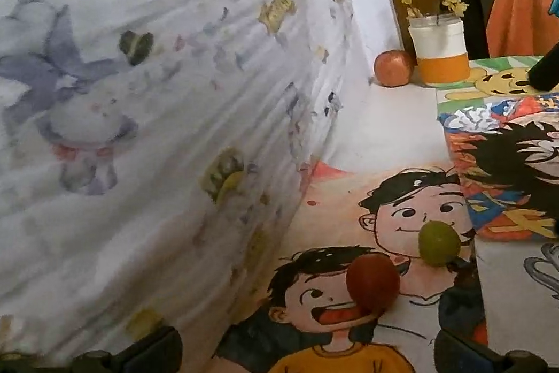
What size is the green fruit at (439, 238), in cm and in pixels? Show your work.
Real size: about 2.6 cm
Edge pixels: (439, 221), (439, 266)
Size in the image = 266 - 221 = 45 px
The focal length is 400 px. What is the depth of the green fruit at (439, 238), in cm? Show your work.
Depth = focal length * real size / size in the image = 400 * 2.6 / 45 = 23.1 cm
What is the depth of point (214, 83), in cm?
17.4
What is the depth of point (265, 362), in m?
0.190
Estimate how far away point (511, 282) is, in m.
0.185
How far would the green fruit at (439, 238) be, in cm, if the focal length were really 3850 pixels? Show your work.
Depth = focal length * real size / size in the image = 3850 * 2.6 / 45 = 222.4 cm
